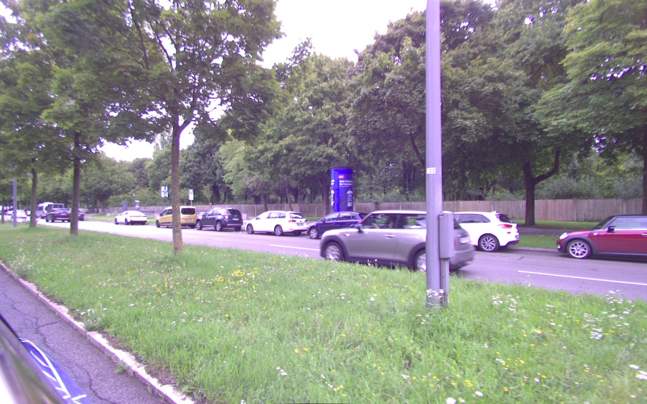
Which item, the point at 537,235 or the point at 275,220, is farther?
the point at 275,220

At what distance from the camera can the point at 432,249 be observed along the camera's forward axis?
22.5 feet

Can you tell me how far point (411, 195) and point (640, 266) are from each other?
3199cm

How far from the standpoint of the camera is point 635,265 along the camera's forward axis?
9.09 meters

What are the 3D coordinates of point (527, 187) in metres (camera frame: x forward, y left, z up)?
(20.86, -12.96, 0.80)

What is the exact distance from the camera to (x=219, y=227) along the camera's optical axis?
23.7m

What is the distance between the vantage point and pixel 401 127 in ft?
46.1

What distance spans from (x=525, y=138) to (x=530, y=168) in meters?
5.36

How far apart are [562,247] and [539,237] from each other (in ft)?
14.9

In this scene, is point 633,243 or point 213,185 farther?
point 213,185

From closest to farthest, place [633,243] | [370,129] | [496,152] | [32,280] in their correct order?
[32,280], [633,243], [370,129], [496,152]

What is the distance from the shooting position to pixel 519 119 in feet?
53.6

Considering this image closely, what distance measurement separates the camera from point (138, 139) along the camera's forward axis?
669cm

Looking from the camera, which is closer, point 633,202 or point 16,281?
point 16,281

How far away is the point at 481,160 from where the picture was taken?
61.4ft

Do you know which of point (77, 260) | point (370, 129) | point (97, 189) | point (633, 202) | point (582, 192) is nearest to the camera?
point (77, 260)

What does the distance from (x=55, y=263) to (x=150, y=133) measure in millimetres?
3653

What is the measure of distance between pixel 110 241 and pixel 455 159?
1863 cm

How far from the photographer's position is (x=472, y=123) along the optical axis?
12.6 meters

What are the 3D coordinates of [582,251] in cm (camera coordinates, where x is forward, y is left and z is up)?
(1048, -823, -153)

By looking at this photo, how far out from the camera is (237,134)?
7989 mm

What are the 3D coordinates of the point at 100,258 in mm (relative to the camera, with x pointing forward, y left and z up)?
(8502, 5504, -1427)

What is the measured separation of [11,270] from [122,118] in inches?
176
